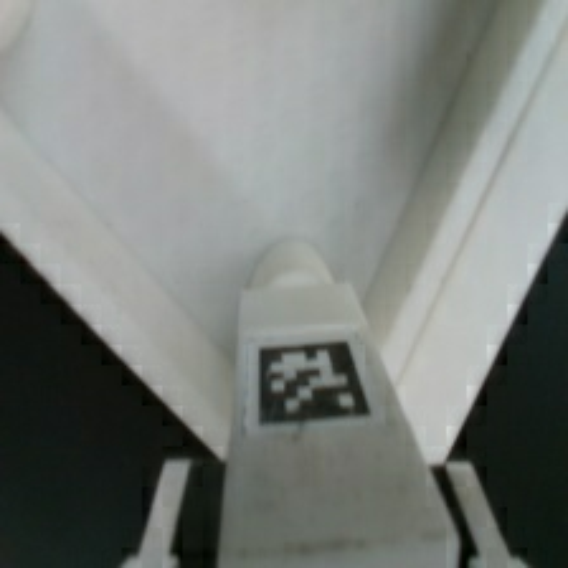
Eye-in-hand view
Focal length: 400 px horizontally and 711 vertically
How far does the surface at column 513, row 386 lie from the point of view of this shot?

15.1 cm

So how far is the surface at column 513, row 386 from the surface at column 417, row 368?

5.7 cm

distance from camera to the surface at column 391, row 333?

11.7 cm

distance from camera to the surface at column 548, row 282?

14.5 cm

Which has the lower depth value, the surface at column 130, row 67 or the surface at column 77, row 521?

the surface at column 130, row 67

